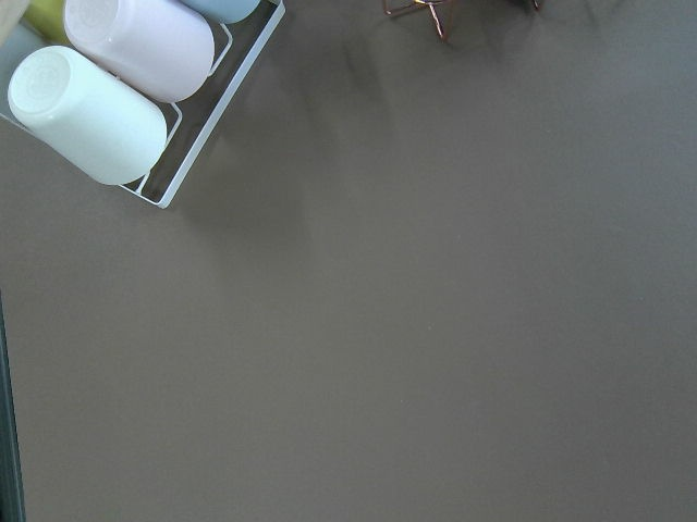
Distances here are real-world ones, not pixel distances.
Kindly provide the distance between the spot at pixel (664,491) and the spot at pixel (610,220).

21.7 centimeters

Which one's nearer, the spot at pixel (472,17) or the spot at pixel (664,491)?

the spot at pixel (664,491)

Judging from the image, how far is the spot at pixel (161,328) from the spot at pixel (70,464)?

14.1 centimeters

